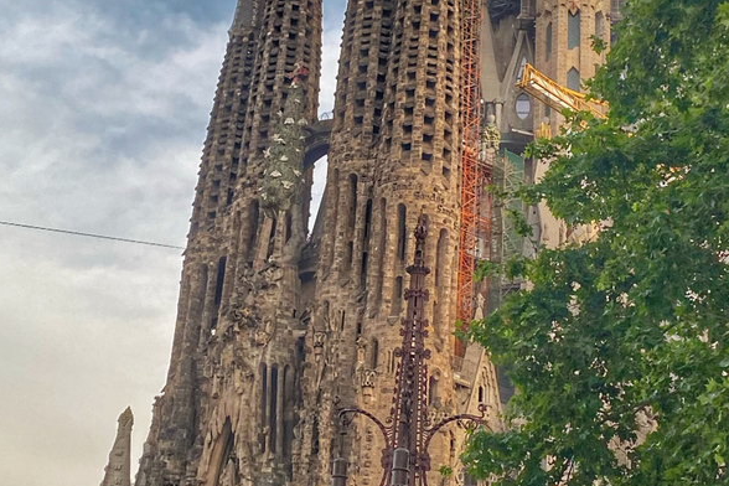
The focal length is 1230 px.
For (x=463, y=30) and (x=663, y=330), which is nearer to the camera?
(x=663, y=330)

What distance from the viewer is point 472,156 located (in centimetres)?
4021

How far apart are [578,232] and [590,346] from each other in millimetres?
25695

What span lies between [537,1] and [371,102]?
11345 millimetres

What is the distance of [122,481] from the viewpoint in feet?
140

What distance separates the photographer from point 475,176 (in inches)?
1567

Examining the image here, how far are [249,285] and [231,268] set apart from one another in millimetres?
1847

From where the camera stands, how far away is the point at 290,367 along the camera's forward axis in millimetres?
36178

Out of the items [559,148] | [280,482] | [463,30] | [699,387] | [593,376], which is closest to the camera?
[699,387]

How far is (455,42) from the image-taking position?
37.7 meters

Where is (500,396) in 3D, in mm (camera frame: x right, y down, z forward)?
(4301, 4852, 38703)

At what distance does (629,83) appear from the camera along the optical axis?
16228mm

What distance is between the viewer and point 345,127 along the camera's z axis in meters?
38.1

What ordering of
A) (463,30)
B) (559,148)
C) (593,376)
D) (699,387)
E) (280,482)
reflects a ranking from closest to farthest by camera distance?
(699,387), (593,376), (559,148), (280,482), (463,30)

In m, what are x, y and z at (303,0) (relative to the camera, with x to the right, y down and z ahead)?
(-2.15, -8.49, 43.10)

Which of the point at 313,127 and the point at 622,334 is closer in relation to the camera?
the point at 622,334

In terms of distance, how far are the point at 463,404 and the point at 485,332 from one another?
18.3 metres

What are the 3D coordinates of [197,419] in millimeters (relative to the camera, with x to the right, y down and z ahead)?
(-5228, 5541, 38510)

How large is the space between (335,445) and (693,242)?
19.9 metres

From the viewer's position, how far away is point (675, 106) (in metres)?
15.2

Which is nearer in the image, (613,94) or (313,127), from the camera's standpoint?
(613,94)

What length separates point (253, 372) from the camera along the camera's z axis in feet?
117

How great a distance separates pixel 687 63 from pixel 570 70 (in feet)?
96.0
